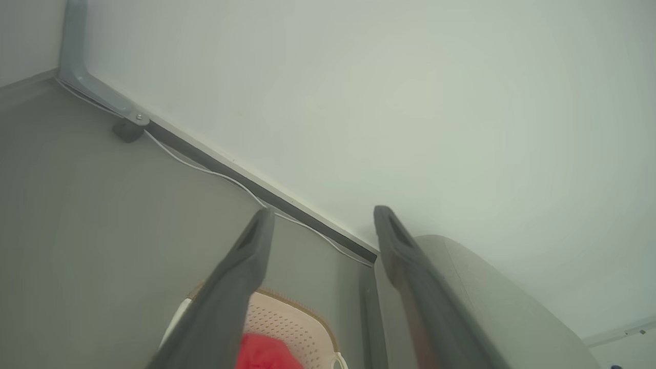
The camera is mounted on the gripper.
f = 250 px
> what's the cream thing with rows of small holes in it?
a plastic basket
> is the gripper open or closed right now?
open
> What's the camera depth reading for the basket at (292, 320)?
48.3 cm
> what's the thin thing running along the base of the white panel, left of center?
a white cable
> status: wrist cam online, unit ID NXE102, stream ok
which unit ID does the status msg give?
The unit ID is NXE102.
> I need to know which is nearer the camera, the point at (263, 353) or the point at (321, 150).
the point at (263, 353)
